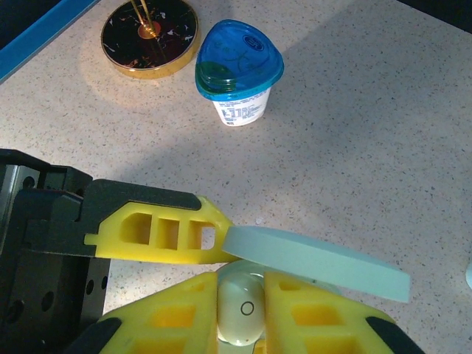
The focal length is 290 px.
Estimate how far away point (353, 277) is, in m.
0.074
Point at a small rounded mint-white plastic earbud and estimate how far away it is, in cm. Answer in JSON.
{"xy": [240, 302], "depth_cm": 8.7}
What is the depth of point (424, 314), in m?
0.312
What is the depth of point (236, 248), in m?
0.081
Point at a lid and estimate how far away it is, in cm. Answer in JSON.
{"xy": [240, 63], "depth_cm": 31.3}
